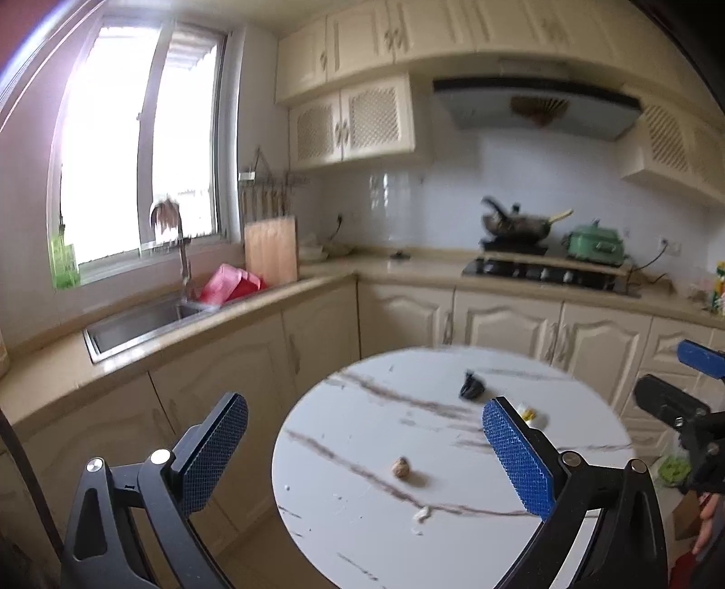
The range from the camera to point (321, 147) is 153.7 cm.
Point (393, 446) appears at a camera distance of 37.6 cm.
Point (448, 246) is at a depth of 165.1 cm.
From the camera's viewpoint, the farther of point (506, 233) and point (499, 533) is point (506, 233).
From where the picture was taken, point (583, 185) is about 111.9 cm away.
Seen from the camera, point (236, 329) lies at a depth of 74.0 cm.
